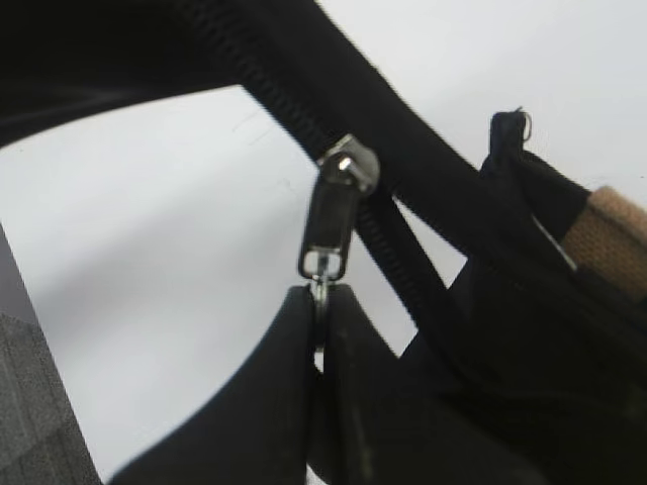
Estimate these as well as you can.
### What's the distance between the zipper at x=405, y=254 and point x=424, y=181? Answer in a sentence.
My estimate is 1.9 centimetres.

### For this image, determine the depth of the zipper at x=405, y=254. Tell me briefly.
Estimated at 11.3 centimetres.

### I'd like to know the distance between point x=47, y=336 and point x=262, y=401. Tell me briefly.
Approximately 36.7 centimetres.

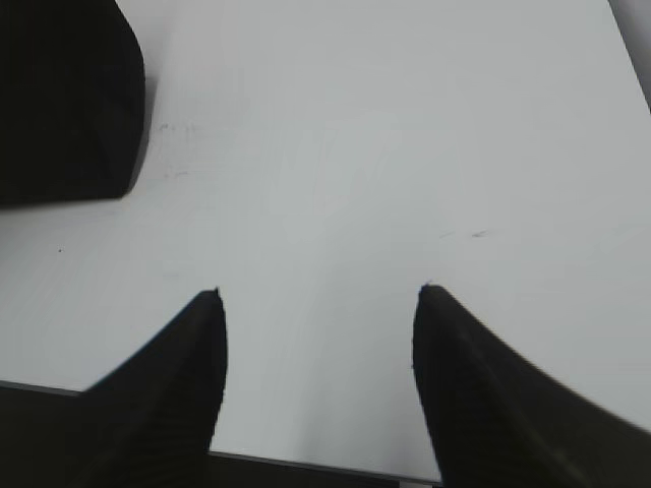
### What's the distance between point x=422, y=81 and the bag at x=61, y=102? Answer in a sentence.
My estimate is 31.5 centimetres.

### For this image, determine the depth of the bag at x=61, y=102. Tell me briefly.
Estimated at 35.2 centimetres.

### I'd like to know the distance between point x=416, y=393 and point x=521, y=25. Tell me briefly.
Approximately 40.4 centimetres.

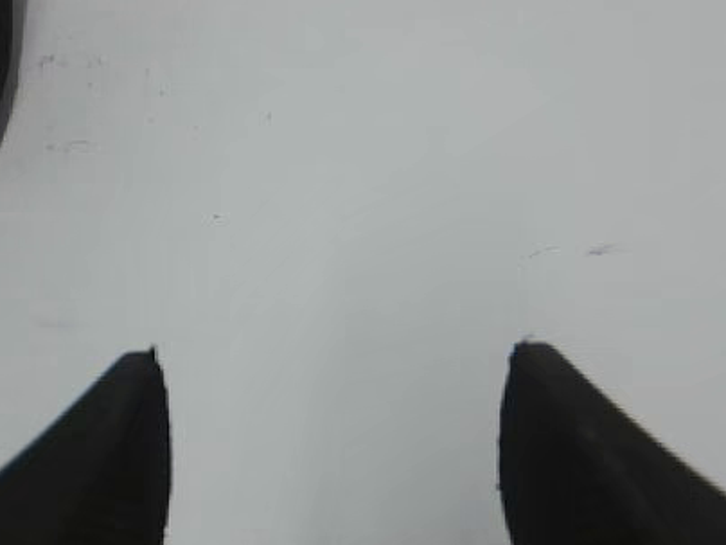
### What's the distance between point x=389, y=344 and point x=491, y=107? Answer in a sentence.
My estimate is 14.1 centimetres.

### For this image, determine the depth of point x=389, y=344. Tell me briefly.
Estimated at 37.8 centimetres.

### I'd like to know the distance between point x=723, y=315 and point x=60, y=355. Tell me briefly.
Approximately 28.3 centimetres.

